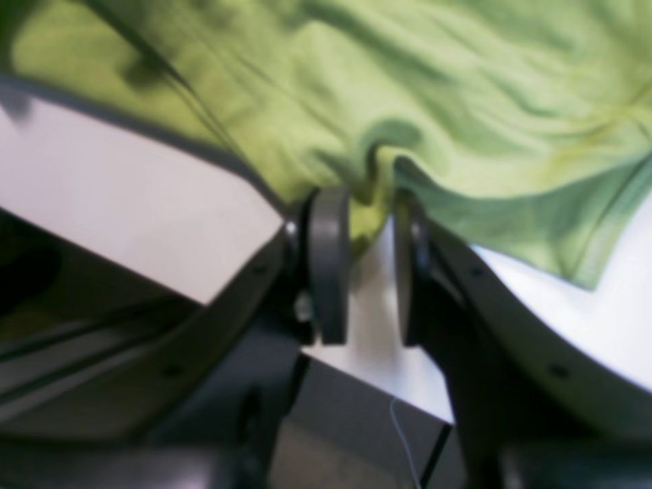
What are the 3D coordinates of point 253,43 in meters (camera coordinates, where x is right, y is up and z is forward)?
(-0.025, 0.072, 0.136)

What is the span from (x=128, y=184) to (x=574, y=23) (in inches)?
7.07

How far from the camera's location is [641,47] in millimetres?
112

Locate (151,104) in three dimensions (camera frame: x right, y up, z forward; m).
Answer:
(-0.067, 0.055, 0.154)

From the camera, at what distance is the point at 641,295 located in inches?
5.05

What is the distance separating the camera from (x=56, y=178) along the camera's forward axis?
0.171 m

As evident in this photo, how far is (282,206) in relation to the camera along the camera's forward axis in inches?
5.90

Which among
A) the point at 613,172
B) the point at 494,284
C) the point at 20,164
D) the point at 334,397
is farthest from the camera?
the point at 334,397

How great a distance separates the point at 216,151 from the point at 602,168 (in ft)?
0.464

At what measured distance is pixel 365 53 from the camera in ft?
0.429

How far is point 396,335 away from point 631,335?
9.0cm

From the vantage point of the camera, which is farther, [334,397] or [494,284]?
[334,397]

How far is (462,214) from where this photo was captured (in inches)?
5.09

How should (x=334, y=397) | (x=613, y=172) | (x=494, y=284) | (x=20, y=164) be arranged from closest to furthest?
(x=494, y=284), (x=613, y=172), (x=20, y=164), (x=334, y=397)

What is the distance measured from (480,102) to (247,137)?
8.3cm

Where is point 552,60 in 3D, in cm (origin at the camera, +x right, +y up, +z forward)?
(7.8, 6.4, 12.0)

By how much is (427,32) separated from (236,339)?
4.63 inches

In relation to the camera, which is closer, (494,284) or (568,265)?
(494,284)

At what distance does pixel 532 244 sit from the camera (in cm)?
13.2

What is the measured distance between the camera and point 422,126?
127 mm

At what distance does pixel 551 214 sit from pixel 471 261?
67 millimetres

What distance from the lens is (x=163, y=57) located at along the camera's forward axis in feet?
0.465

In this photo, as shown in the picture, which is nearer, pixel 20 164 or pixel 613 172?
pixel 613 172
